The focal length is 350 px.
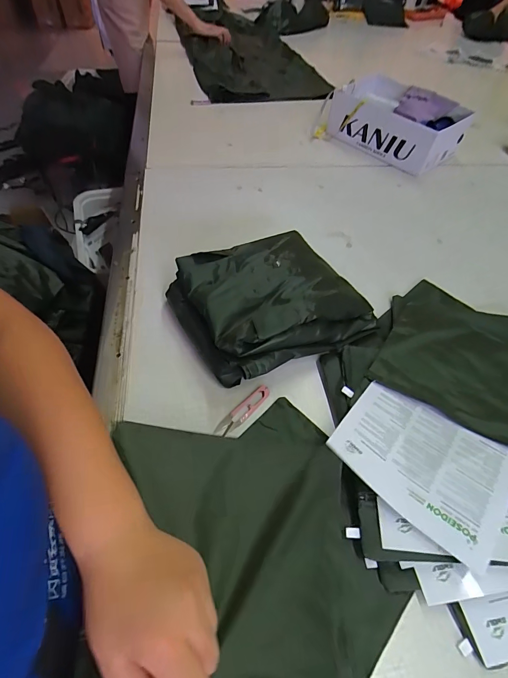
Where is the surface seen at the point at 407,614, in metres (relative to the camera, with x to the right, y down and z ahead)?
(0.167, 0.300, 0.378)

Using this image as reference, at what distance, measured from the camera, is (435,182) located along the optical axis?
97.7cm

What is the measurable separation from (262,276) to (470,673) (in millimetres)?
533

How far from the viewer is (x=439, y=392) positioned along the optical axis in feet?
1.747

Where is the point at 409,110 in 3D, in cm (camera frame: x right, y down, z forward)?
(52.4, -77.2, 116.9)

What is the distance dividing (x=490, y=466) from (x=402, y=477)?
4.80 inches

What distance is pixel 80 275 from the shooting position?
1.137 m

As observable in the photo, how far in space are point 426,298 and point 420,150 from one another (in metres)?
0.605

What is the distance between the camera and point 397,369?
55.4 centimetres

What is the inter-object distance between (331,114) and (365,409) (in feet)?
3.738

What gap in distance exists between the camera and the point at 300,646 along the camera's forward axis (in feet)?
0.943

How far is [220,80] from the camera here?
56.04 inches

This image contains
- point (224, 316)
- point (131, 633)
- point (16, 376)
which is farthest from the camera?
point (224, 316)

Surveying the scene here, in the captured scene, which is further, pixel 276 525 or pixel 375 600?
pixel 375 600

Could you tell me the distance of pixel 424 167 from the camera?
1.054m

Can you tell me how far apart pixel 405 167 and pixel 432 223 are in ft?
1.059

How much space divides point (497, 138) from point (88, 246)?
1.617m

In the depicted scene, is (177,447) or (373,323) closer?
(177,447)

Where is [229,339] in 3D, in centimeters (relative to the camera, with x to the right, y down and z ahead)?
(-3.4, 0.1, 49.0)

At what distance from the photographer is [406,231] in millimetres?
823

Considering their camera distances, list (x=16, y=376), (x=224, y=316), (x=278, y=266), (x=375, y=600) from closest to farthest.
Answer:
(x=16, y=376)
(x=375, y=600)
(x=224, y=316)
(x=278, y=266)

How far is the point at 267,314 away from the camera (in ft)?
1.683

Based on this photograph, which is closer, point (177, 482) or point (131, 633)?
point (131, 633)
